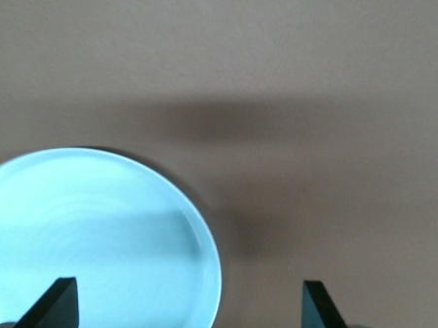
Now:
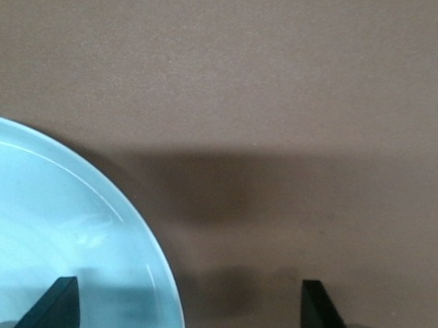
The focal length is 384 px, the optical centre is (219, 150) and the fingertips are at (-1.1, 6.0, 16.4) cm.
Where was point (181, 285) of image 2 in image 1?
[211, 222]
